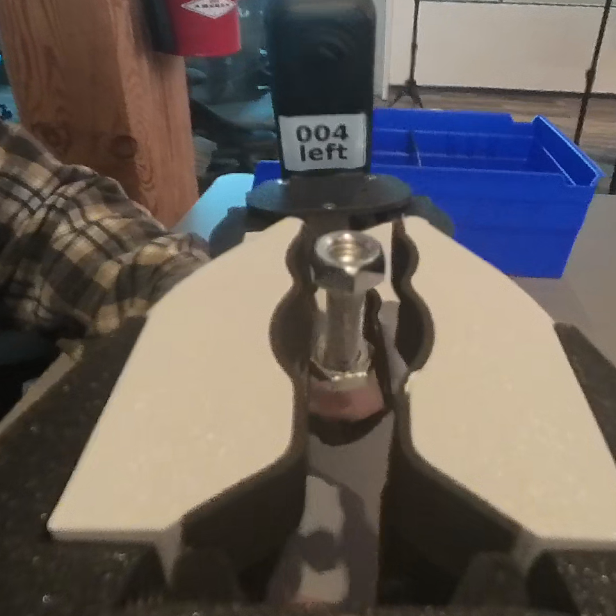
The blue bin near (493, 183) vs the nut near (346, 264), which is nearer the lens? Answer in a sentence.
Of the blue bin near (493, 183) and the nut near (346, 264), nearest the camera position is the nut.
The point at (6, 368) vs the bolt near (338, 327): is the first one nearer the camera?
no
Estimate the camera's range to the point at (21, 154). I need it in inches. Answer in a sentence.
The point at (21, 154) lies at roughly 16.3 in from the camera.
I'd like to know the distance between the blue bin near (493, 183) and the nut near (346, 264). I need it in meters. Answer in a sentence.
From the blue bin near (493, 183) to the nut near (346, 264) it is 0.349 m.
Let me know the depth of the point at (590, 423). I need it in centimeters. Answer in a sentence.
From the viewpoint of this photo, the point at (590, 423) is 7.5 cm away.
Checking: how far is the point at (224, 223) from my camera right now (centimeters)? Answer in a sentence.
The distance between the lens and the point at (224, 223) is 23.2 cm.
